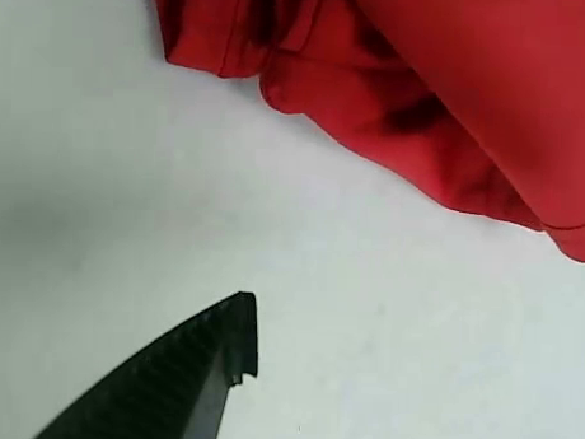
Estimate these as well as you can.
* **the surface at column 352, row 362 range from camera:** 188 mm
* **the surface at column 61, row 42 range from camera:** 162 mm
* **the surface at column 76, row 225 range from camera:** 170 mm
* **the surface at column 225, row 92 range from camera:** 168 mm
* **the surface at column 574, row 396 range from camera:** 199 mm
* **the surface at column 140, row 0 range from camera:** 162 mm
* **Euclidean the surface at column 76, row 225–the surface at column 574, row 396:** 174 mm
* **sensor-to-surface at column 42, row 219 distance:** 169 mm
